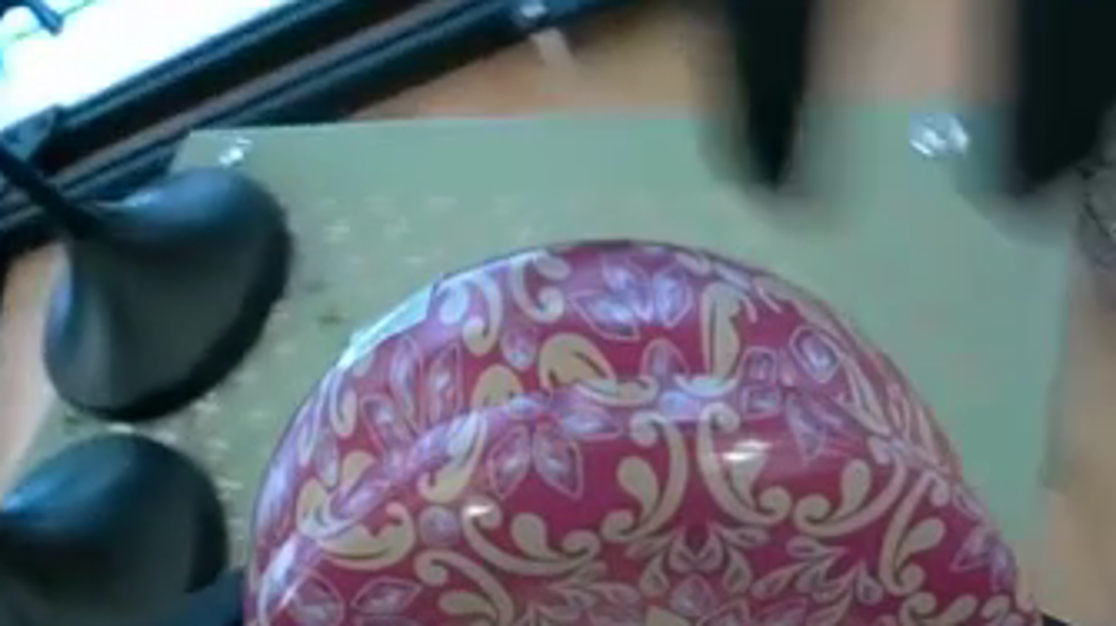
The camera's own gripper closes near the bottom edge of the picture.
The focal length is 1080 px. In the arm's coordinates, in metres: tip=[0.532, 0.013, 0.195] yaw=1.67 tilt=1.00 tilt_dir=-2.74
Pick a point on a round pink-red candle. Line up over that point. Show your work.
Round pink-red candle: pixel (641, 561)
Where the gripper would land: (592, 618)
Gap right in the image: about 0.015 m
Gap up in the image: about -0.012 m (measured in the arm's xy plane; from this camera angle, the point appears above the landing spot)
Image right, in the arm's axes = (cos(yaw), sin(yaw)) = (cos(1.67), sin(1.67)) = (-0.099, 0.995)
Image up, in the arm's axes = (-sin(yaw), cos(yaw)) = (-0.995, -0.099)
Move = gap right * image right + gap up * image up = 0.015 * (-0.099, 0.995) + (-0.012) * (-0.995, -0.099) = (0.010, 0.016) m
Goal = tip + move = (0.532, 0.013) + (0.010, 0.016) = (0.542, 0.029) m
Distance to move = sqrt(0.010^2 + 0.016^2) = 0.019 m
Already lined up (within 0.02 m)? 0.019 < 0.02, so yes
